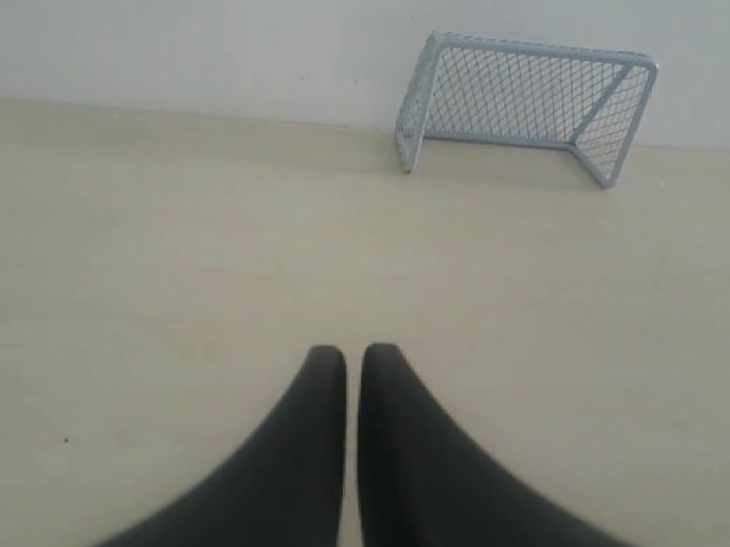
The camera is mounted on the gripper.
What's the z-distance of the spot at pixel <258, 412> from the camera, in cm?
around 35.6 cm
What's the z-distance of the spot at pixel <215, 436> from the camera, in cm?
around 34.1 cm
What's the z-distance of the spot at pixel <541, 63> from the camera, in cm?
around 65.1 cm
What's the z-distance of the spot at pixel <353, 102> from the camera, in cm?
around 67.5 cm
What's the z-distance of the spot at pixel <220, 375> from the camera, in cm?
around 37.4 cm
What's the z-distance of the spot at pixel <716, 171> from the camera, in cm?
around 71.6 cm
